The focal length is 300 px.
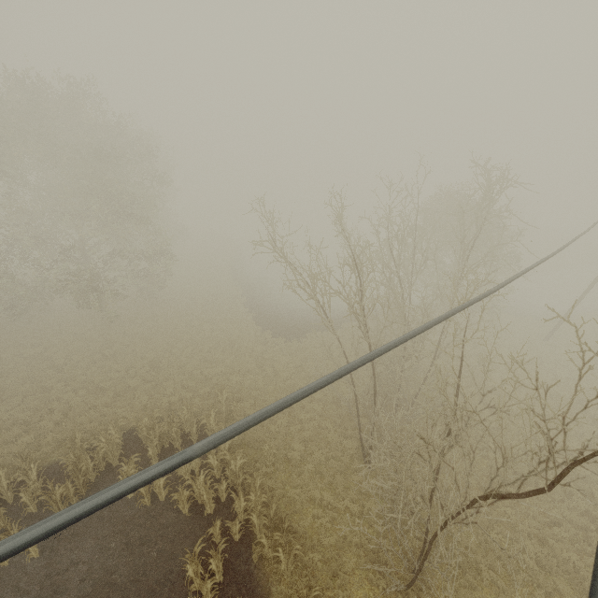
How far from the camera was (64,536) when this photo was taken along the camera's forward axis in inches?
429

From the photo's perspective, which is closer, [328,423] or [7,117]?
[328,423]

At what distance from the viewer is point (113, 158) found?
2059 centimetres

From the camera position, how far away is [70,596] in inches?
369

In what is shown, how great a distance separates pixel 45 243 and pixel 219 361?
15477mm

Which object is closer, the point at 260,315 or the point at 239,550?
the point at 239,550

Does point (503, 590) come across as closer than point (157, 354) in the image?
Yes

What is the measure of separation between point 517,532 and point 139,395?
18.6m

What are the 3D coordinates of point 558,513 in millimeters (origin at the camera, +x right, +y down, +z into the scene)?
(9851, 8147, 11359)

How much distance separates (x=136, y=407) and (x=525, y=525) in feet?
59.6

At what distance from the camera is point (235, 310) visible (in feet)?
92.1

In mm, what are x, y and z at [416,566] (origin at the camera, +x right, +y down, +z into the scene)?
(3383, 7722, 8625)

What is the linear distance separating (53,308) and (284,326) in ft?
72.2

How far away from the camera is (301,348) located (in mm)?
22234

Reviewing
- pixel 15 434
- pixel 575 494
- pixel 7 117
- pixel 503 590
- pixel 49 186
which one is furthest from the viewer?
pixel 49 186

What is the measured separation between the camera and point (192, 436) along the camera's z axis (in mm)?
15086

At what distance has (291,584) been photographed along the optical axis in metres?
9.53

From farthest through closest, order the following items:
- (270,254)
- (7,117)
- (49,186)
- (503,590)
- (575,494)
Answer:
(270,254) → (49,186) → (7,117) → (575,494) → (503,590)

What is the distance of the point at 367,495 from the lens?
12.4 metres

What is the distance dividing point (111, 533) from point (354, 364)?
1413cm

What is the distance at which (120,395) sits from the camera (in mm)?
17812
